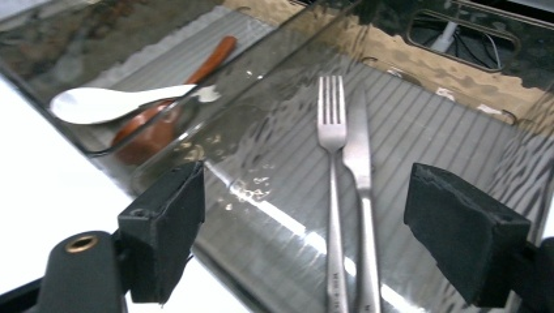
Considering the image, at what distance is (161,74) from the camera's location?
0.290m

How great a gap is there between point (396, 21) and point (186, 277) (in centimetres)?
27.2

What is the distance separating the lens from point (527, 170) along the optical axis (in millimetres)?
159

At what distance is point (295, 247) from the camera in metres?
0.187

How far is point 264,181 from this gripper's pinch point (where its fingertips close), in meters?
0.105

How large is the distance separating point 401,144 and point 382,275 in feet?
0.354

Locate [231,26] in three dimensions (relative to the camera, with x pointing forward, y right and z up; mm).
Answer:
(336, -53, 155)

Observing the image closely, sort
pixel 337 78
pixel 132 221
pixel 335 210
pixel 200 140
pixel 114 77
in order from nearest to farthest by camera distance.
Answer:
pixel 132 221 → pixel 200 140 → pixel 335 210 → pixel 337 78 → pixel 114 77

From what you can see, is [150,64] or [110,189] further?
[150,64]

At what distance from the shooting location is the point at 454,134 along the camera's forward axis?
235mm

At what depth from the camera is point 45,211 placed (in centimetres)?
20.6

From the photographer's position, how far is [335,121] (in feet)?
0.776

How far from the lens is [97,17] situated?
25.2 centimetres

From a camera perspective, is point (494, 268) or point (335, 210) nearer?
point (494, 268)

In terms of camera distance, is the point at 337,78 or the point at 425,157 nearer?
the point at 425,157

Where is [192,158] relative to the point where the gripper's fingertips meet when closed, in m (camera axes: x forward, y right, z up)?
(0.051, -0.057, 0.005)

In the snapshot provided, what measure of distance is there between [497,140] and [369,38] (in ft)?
0.481

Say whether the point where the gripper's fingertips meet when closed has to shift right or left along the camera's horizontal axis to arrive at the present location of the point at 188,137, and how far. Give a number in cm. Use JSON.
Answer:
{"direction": "left", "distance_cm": 5.6}

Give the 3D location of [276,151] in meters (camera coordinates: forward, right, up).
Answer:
(0.230, 0.000, 0.004)

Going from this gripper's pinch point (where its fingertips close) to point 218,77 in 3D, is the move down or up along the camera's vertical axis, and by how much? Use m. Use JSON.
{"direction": "up", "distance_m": 0.055}

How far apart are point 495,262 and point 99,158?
0.160 meters

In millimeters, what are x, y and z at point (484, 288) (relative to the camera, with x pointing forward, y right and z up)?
(66, 49, -31)

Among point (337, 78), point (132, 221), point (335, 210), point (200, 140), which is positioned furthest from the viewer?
point (337, 78)

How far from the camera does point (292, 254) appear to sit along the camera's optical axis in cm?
18.5

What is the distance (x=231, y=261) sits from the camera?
18.4 cm

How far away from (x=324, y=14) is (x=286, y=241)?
178 millimetres

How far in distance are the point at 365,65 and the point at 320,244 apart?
19.3cm
